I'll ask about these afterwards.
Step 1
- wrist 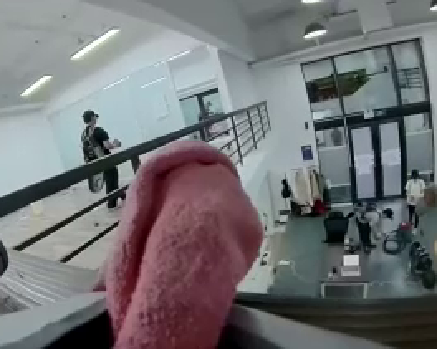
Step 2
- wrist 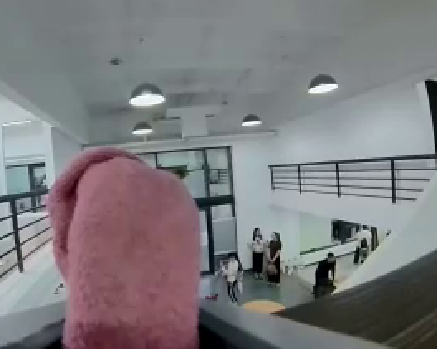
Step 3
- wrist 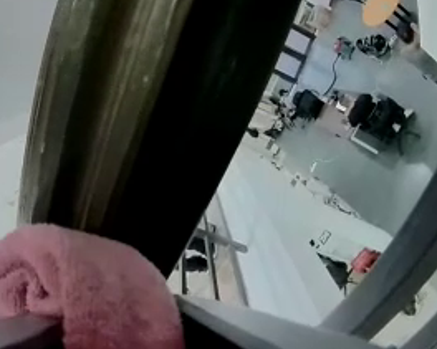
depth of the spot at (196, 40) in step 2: 4.27 m
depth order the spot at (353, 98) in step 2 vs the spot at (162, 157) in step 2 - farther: The spot at (162, 157) in step 2
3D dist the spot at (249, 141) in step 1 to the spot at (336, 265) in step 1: 2.79 m
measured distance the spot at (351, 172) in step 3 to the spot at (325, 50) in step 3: 3.96 m
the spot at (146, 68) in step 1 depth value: 4.65 m
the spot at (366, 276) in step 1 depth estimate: 3.74 m
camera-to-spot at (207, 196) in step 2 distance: 8.04 m
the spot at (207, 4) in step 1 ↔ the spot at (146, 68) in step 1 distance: 1.97 m
